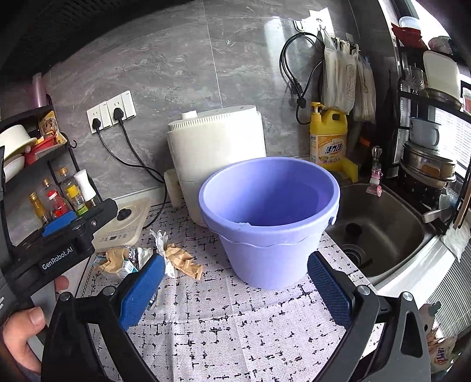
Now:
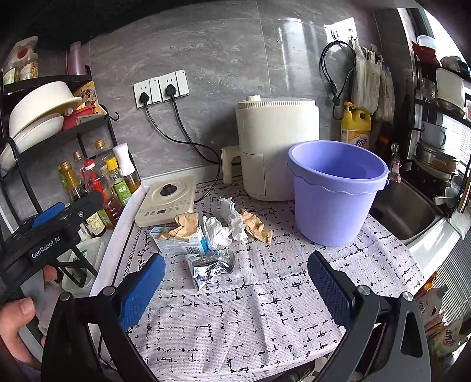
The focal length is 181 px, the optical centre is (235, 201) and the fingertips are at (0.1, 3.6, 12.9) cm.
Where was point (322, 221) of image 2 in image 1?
[246, 265]
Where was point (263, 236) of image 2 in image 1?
[192, 272]
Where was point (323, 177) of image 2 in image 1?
[225, 226]
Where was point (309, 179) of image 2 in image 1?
[212, 226]
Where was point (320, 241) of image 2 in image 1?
[252, 283]
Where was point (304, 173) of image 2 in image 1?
[207, 219]
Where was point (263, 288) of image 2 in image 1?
[181, 328]
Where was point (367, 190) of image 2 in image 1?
[284, 244]
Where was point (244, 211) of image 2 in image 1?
[169, 246]
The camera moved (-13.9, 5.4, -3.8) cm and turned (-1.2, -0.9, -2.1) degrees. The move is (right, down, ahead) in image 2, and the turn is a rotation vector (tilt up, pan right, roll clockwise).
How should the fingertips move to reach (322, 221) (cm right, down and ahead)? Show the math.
Same point in image 1: (246, 265)
Lens distortion: too large to triangulate
Estimated depth: about 28.5 cm
Right of the camera: about 15.0 cm
Down from the camera: about 3.4 cm
From the fingertips = (right, down, depth) - fingertips = (15.0, 3.4, 28.5) - (0.1, 3.6, 12.9) = (14.9, -0.2, 15.6) cm
Would closing now pinch that exact spot? no
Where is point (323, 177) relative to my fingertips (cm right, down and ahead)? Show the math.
Same point in image 1: (225, 226)
Lens distortion: too large to triangulate
Estimated depth: about 23.1 cm
Right of the camera: about 12.3 cm
Down from the camera: about -3.4 cm
From the fingertips = (right, down, depth) - fingertips = (12.3, -3.4, 23.1) - (0.1, 3.6, 12.9) = (12.2, -7.0, 10.2) cm
Would closing now pinch that exact spot? no
